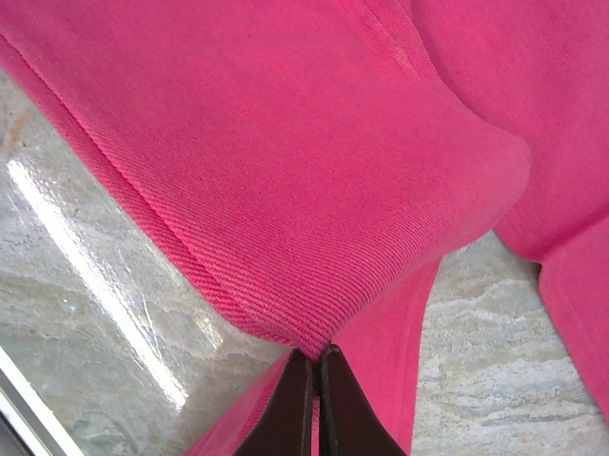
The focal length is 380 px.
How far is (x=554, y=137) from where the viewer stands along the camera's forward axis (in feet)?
0.91

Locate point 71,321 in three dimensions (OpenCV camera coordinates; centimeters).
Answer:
(-17.4, 6.8, 27.1)

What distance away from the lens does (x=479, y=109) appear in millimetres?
282

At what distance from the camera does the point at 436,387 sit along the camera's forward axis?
30.5 centimetres

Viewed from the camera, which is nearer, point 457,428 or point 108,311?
point 108,311

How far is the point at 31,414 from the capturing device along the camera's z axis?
0.889 ft

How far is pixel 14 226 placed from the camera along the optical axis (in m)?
0.26

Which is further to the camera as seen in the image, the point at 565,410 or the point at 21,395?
the point at 565,410

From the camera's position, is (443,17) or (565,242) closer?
(443,17)

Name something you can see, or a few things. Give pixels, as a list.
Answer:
- pants (314, 161)

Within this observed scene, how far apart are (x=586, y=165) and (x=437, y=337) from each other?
177 millimetres

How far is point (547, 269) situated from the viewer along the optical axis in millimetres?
301

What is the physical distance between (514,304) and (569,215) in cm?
8.3

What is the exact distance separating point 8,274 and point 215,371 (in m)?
0.17

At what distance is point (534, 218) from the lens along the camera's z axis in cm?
29.4

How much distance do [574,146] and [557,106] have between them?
0.112ft

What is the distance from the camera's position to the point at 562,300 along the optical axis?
31.1cm

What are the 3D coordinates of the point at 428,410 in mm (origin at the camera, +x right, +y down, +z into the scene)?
(99, 149, 305)
